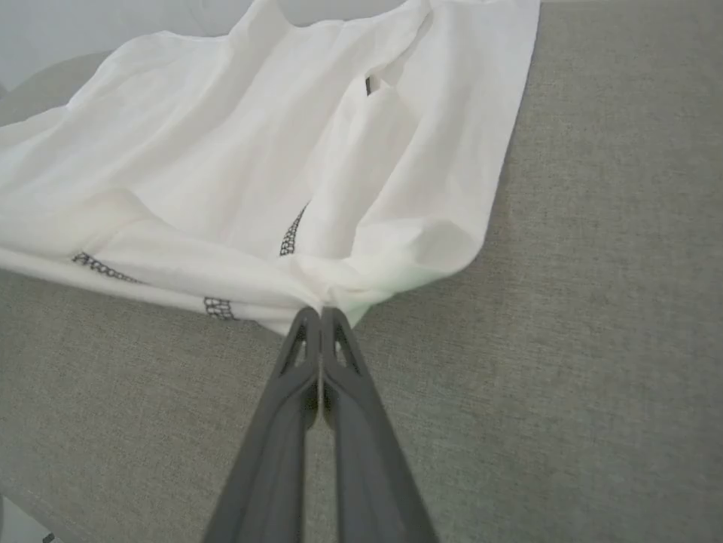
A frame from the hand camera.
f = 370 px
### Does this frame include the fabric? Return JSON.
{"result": true}

